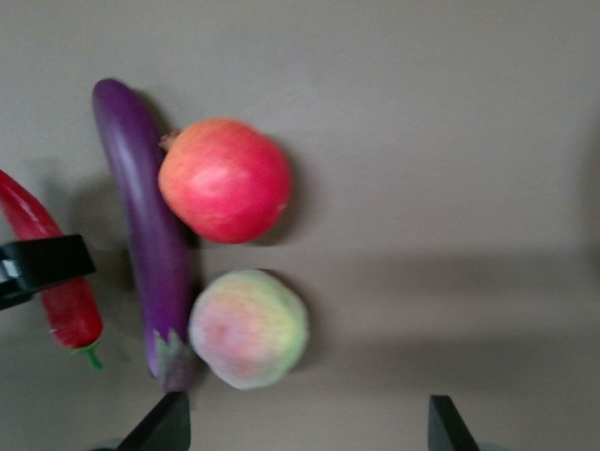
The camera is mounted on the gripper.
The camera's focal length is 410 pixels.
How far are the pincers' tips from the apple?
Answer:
13.4 centimeters
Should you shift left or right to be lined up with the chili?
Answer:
Left
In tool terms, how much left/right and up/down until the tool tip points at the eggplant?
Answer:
11.8 centimeters left and 6.1 centimeters up
